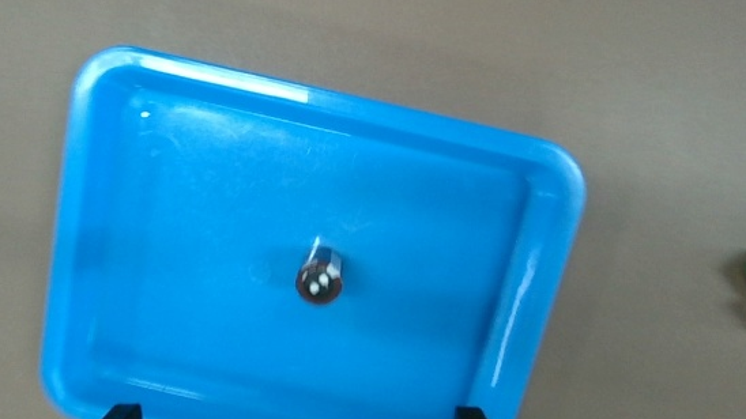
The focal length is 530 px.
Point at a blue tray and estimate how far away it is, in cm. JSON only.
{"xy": [207, 173], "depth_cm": 36.5}
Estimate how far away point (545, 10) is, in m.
0.339
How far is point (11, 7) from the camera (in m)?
0.347
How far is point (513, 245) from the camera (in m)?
0.369
